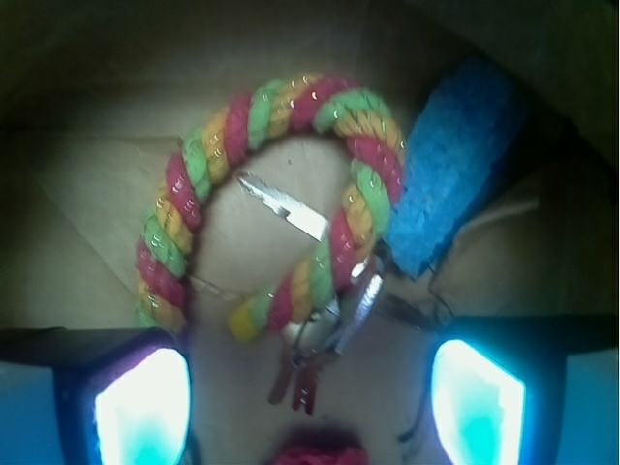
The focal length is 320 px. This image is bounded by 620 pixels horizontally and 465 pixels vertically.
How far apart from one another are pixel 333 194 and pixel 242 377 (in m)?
0.08

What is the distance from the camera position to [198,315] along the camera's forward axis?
12.4cm

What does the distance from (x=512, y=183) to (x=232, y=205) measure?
0.356ft

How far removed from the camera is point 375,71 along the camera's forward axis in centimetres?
11.2

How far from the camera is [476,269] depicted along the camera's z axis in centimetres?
12.1

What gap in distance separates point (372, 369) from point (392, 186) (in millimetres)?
70

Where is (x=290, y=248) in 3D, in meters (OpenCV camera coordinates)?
(-0.002, 0.004, 0.122)

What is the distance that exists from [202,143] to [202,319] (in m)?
0.07

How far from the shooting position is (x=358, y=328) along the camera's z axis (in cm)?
12.0

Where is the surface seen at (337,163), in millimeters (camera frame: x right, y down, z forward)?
(16, -28, 119)

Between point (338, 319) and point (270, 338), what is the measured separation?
1.05 inches

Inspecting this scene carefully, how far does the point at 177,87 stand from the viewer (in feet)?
0.39

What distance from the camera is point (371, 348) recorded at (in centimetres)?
12.1

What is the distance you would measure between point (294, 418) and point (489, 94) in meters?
0.14

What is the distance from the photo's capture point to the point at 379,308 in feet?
0.39

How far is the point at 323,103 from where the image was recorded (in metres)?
0.11

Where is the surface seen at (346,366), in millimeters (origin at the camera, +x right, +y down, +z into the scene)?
(20, 50, 122)

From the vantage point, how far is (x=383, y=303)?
120mm
